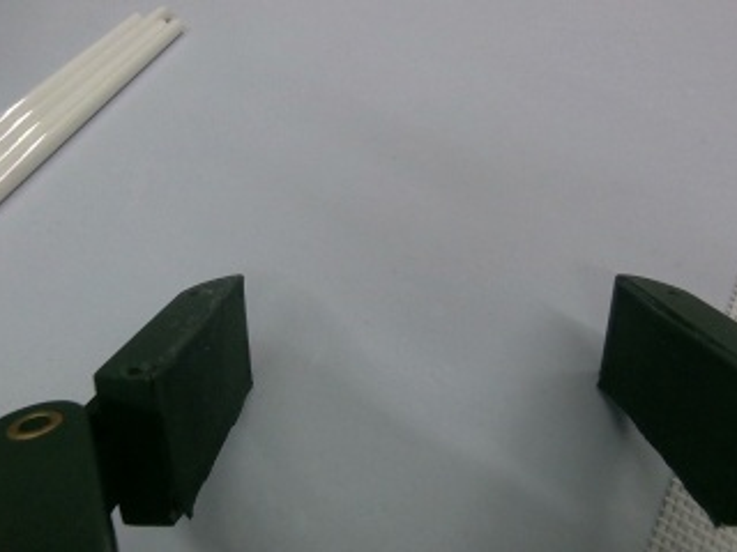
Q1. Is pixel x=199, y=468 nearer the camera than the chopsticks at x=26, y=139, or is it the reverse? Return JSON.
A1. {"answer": "pixel x=199, y=468"}

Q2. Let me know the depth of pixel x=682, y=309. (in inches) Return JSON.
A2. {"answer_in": 2.9}

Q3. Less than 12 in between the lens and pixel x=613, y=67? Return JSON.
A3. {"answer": true}

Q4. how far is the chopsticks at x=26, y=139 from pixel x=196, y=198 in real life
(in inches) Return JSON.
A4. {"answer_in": 2.0}

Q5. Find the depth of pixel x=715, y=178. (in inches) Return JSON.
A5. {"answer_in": 4.9}

